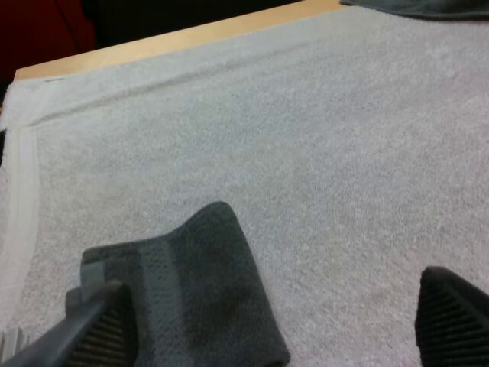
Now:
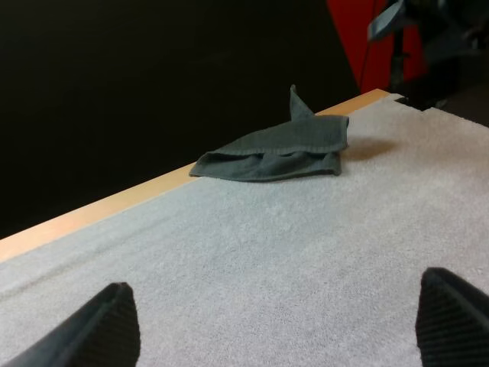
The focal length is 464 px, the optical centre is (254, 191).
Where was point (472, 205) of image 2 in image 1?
out of view
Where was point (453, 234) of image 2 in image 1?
out of view
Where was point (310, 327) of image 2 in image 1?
[459, 184]
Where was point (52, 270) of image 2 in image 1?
[180, 76]
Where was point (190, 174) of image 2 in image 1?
[341, 2]
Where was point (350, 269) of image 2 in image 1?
out of view
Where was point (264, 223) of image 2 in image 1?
[422, 65]
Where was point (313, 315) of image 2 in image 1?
[465, 173]
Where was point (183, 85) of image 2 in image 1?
out of view
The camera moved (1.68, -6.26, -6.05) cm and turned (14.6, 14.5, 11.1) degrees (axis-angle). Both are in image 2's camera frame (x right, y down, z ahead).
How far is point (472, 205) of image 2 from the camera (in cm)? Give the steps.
Match in image 1: out of view, so can't triangulate
Depth by eye ≈ 61.0 cm
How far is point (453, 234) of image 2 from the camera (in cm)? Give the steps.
Match in image 1: out of view, so can't triangulate
Depth by eye ≈ 56.5 cm
